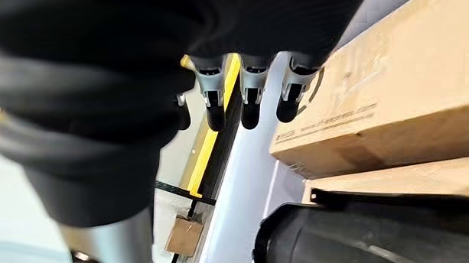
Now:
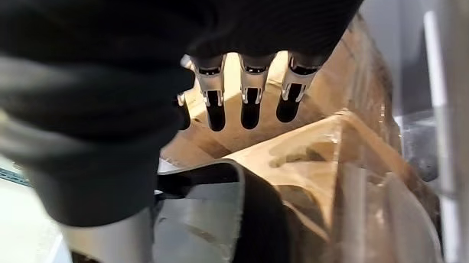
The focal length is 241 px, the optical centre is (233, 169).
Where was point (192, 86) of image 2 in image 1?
on the gripper
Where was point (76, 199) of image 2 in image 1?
on the gripper
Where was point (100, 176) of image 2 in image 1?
on the gripper
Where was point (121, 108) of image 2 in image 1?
on the gripper
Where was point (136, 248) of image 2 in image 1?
on the gripper
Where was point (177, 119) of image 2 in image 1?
on the gripper
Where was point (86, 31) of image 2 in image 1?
on the gripper
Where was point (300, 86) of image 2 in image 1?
on the gripper
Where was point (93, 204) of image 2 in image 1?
on the gripper
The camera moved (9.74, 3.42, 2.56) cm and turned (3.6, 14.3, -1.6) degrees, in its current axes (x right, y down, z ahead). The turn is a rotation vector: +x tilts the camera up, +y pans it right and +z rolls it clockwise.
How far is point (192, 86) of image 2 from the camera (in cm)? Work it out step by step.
Match in image 1: it moves with the camera, so can't triangulate
Depth ~ 6.5 cm
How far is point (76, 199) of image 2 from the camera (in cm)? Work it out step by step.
Match in image 1: it moves with the camera, so can't triangulate
Depth ~ 5.7 cm
